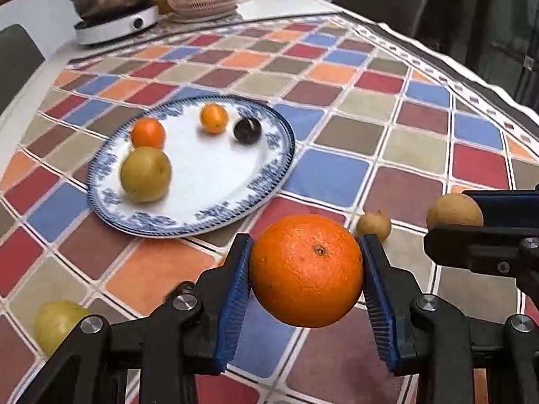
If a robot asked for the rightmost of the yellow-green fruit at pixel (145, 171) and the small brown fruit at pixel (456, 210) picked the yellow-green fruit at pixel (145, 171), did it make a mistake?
Yes.
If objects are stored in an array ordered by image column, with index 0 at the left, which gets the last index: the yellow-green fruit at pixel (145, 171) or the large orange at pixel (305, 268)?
The large orange.
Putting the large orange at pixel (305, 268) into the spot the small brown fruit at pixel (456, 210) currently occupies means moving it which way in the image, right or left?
Right.
